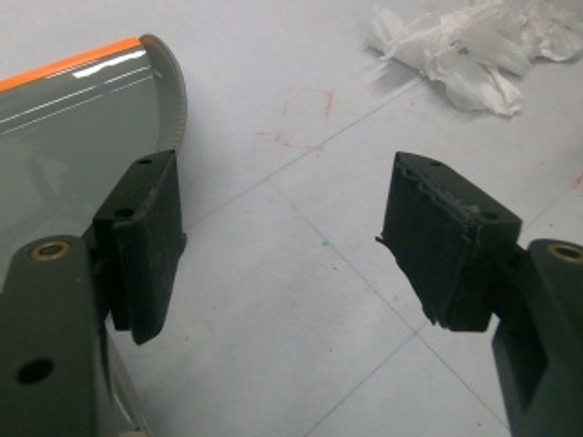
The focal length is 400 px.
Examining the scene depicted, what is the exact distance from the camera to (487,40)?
24.2 cm

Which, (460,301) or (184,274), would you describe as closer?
(460,301)

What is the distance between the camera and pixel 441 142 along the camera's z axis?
0.678ft

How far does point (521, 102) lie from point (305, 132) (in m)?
0.122

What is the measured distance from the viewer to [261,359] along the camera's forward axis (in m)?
0.148

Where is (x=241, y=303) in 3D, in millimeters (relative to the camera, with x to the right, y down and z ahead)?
(-20, 34, 158)

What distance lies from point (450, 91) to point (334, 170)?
3.31 inches

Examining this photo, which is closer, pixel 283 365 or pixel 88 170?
pixel 283 365

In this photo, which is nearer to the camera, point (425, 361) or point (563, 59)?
point (425, 361)

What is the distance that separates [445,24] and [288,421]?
0.248 metres

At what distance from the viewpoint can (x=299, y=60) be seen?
23.6 cm

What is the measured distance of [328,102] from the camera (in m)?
0.219

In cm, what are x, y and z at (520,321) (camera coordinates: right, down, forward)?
(4.0, 1.8, 7.2)

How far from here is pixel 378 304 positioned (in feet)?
0.531

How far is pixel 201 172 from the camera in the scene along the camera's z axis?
19.0cm

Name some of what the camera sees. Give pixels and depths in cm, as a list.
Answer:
- dustpan (11, 155): 18.6 cm

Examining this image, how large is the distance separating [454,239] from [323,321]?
83 mm

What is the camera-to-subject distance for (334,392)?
5.66 inches
